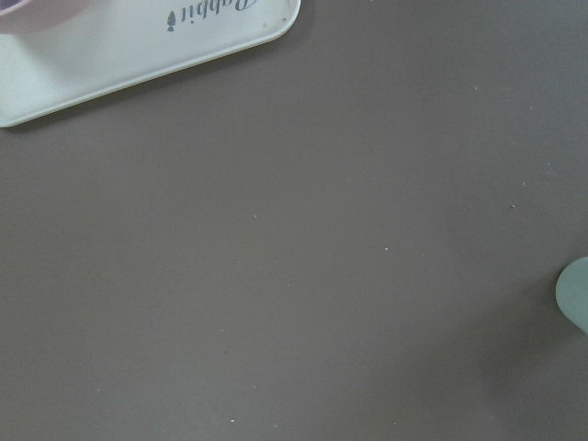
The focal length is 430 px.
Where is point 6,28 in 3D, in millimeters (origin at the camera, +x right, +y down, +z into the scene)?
(-213, -144, 314)

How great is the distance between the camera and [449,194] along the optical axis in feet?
1.160

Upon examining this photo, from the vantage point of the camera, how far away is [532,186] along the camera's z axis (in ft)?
1.141

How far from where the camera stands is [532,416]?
1.167ft

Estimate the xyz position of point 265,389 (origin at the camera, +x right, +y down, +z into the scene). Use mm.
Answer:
(-26, 145, 374)

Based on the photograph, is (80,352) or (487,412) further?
(80,352)

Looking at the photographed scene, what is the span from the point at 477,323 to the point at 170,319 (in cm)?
26.3

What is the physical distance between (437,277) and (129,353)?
0.278 metres

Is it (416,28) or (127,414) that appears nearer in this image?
(416,28)

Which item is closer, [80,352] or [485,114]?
[485,114]

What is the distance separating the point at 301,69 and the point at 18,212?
0.929 feet

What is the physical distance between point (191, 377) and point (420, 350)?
200 mm

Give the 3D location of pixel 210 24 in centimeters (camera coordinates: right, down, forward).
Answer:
(-7.0, -16.7, 35.9)

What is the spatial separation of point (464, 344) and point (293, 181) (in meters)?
0.198

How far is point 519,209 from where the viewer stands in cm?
34.9

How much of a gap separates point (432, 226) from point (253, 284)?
159mm

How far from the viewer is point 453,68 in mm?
349

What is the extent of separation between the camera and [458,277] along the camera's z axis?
14.01 inches

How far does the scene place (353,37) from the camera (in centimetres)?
35.4

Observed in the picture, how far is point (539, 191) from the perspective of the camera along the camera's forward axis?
34.7 cm

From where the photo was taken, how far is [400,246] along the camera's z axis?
0.359 metres
